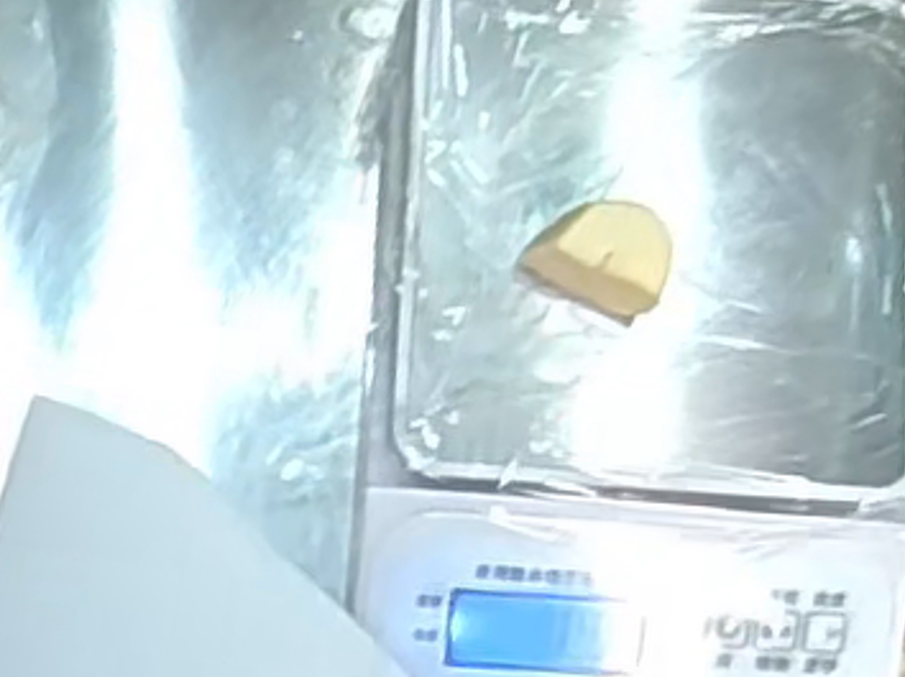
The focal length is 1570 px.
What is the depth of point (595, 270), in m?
0.409
